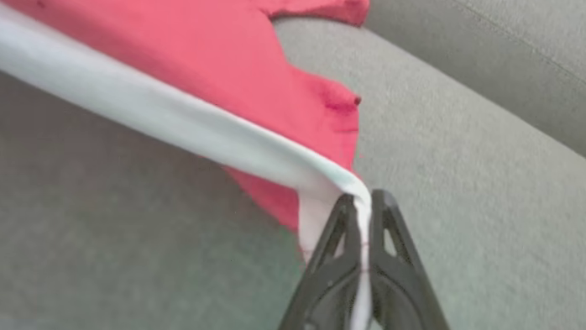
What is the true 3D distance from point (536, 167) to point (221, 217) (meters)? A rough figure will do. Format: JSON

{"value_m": 0.20}

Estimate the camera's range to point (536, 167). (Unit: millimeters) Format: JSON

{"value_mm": 253}

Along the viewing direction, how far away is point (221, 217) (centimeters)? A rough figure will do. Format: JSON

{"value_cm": 18}

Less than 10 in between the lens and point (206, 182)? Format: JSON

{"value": true}

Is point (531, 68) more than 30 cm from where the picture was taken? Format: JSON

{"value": true}

